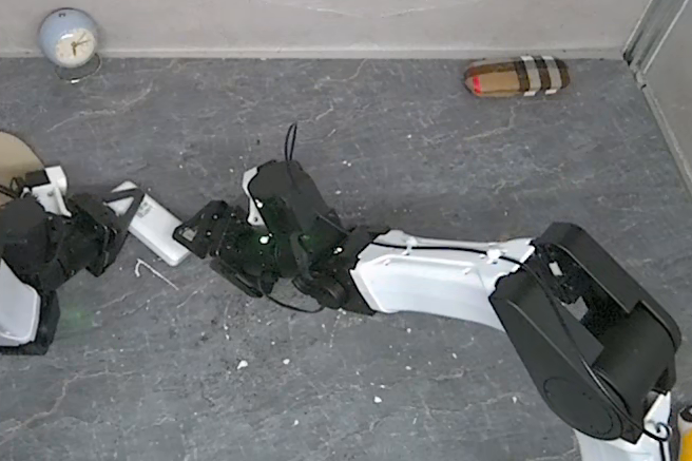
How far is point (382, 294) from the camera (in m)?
0.690
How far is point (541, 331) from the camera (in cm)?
51.8
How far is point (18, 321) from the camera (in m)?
0.742
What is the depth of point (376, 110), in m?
1.165
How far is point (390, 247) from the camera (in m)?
0.686
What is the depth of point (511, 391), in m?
0.891
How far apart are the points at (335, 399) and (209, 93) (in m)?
0.497
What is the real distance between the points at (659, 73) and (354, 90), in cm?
50.7
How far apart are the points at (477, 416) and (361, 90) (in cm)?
50.7
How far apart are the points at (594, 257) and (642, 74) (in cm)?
84.3
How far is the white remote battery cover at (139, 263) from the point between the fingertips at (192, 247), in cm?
9.6
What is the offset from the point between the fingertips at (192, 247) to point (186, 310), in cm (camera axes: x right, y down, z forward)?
-0.9, 8.1, 1.6
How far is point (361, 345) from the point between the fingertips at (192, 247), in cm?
23.5
